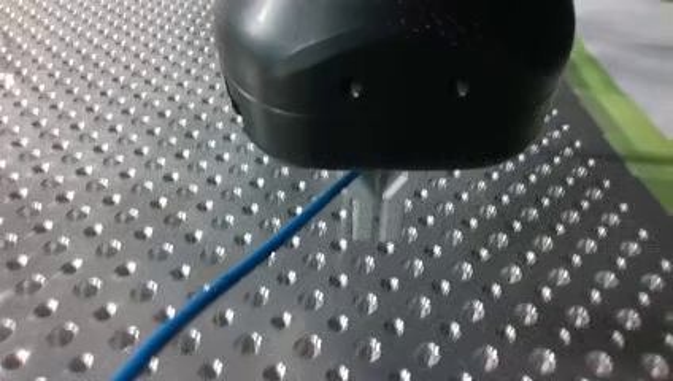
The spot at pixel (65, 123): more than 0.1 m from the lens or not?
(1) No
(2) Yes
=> 2
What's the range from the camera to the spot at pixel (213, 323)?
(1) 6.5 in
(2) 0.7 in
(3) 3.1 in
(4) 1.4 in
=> 1
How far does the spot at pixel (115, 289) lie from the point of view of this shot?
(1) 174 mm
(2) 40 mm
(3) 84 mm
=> 1
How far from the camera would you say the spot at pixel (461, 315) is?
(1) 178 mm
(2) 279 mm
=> 1
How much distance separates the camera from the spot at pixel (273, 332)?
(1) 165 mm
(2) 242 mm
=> 1
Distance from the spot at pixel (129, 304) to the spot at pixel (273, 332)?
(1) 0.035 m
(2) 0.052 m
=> 2
